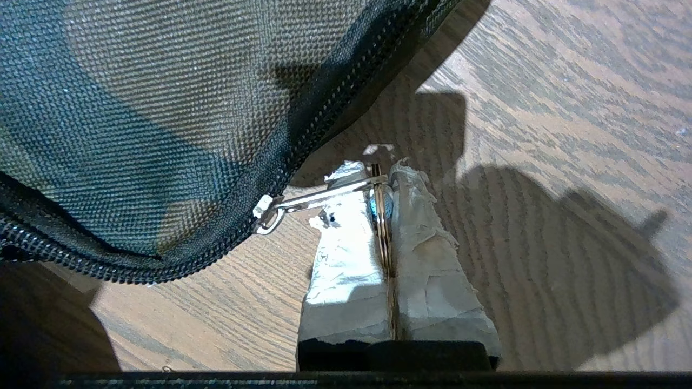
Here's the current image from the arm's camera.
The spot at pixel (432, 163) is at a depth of 25 centimeters.
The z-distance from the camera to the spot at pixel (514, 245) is 27 centimeters.
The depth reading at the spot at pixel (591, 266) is 27 centimeters.
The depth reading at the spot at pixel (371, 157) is 25 centimeters.
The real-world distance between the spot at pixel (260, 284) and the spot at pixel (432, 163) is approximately 17 centimeters.
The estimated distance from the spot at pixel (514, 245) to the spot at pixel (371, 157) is 13 centimeters.
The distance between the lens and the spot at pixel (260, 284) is 29 centimeters.
